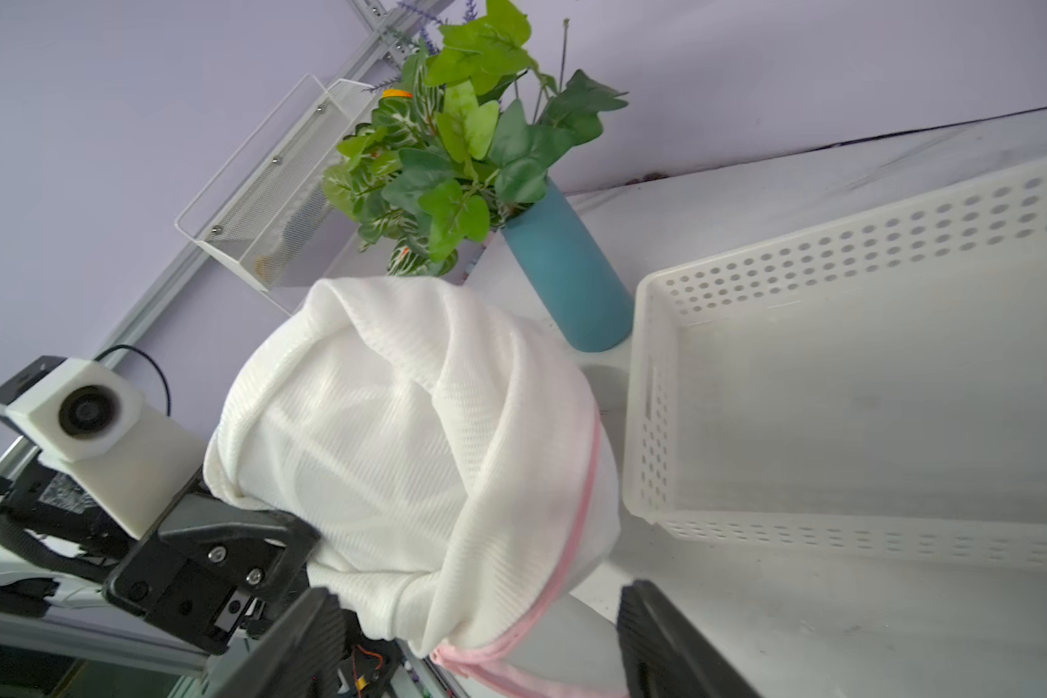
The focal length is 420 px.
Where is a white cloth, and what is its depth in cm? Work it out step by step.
Location: (410, 417)
Edge pixels: (279, 328), (553, 571)
Size in pixels = sqrt((553 - 279)**2 + (571 - 328)**2) = 366 px
Real size ~ 12.1 cm
Depth = focal length * real size / size in pixels = 420 * 12.1 / 366 = 13.9 cm
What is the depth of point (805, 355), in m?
0.398
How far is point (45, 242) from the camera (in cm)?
54.6
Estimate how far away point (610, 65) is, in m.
0.579
